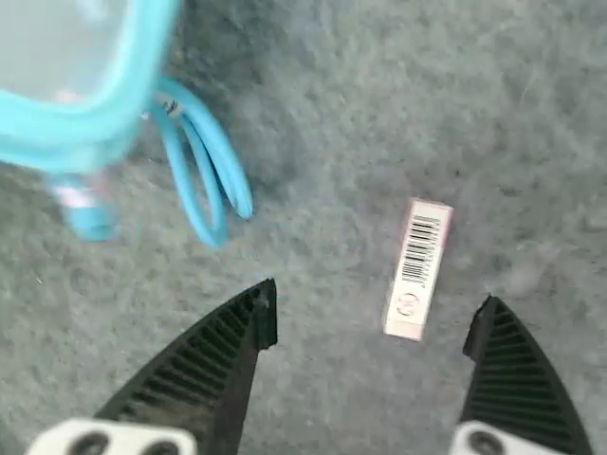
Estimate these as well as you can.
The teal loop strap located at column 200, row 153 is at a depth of 171 mm.
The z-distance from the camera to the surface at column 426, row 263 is 178 mm.
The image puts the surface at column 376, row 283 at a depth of 194 mm.
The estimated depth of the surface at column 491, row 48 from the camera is 171 mm.
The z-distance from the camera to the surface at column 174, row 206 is 183 mm.
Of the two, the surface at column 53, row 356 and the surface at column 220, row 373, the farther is the surface at column 53, row 356.
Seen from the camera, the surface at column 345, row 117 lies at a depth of 176 mm.
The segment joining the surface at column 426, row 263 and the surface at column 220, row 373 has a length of 109 mm.
